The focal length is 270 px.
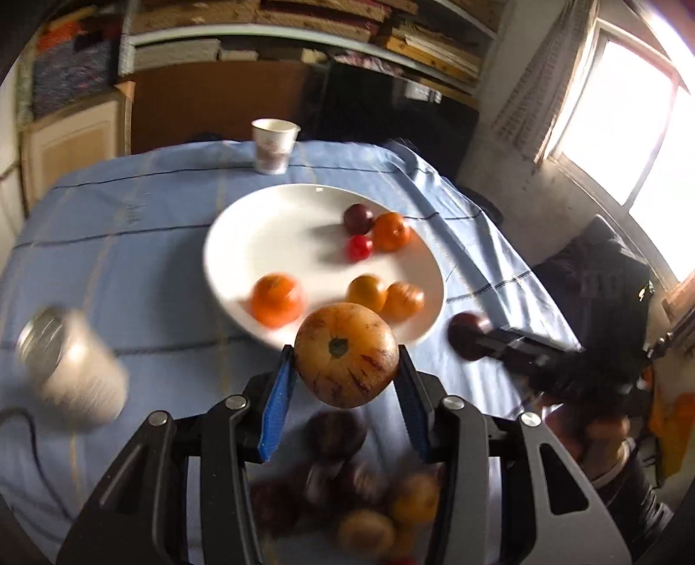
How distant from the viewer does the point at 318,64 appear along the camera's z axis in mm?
907

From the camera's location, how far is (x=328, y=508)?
0.128m

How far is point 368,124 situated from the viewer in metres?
1.109

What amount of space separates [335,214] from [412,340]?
0.685 ft

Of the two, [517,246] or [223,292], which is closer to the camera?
[223,292]

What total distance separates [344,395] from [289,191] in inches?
11.65

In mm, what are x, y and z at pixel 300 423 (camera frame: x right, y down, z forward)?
(-34, 107, 188)

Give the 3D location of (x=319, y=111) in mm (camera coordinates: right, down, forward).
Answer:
(-106, -778, 999)

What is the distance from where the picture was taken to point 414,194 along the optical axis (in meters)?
0.487

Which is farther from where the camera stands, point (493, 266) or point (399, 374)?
point (493, 266)

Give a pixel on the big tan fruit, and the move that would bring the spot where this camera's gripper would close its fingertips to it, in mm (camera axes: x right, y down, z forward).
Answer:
[346, 354], offset (1, -8, -28)

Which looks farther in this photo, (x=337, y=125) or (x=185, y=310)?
(x=337, y=125)

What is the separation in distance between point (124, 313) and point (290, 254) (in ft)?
0.635

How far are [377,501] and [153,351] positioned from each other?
21.6 centimetres

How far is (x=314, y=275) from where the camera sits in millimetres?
283

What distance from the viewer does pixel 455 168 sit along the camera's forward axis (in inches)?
58.01

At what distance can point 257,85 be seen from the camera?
868 mm

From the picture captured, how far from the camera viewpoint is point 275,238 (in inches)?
11.92
